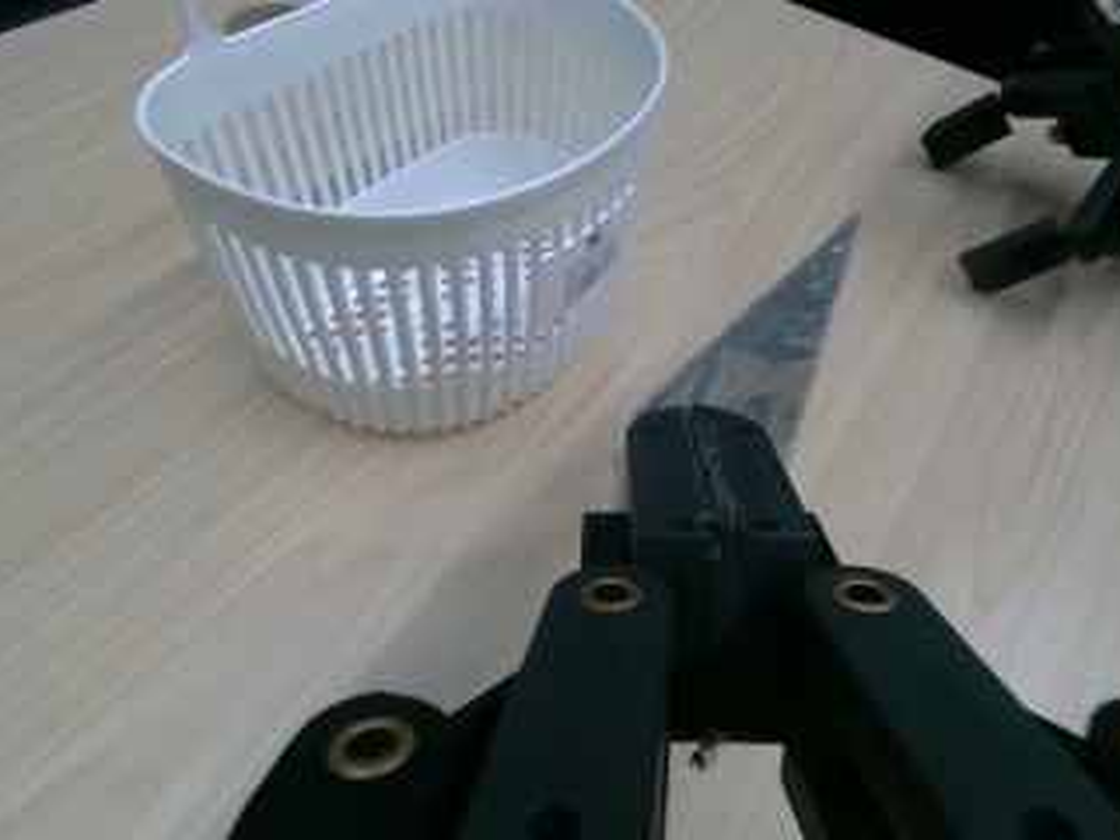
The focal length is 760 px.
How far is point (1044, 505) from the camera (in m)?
0.28
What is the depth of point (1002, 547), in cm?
26.5
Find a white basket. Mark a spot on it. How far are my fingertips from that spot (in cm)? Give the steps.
Where the fingertips would meet: at (688, 470), depth ~ 11.4 cm
White basket: at (397, 141), depth ~ 29.4 cm
Ahead = object depth - fingertip depth = 29.4 - 11.4 = 18.0 cm
Right of the fingertips ~ -9.7 cm
Down from the fingertips ~ -11.6 cm
Distance = sqrt(ahead**2 + right**2 + down**2) = sqrt(18.0**2 + (-9.7)**2 + (-11.6)**2) = 23.5 cm
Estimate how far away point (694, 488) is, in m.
0.09
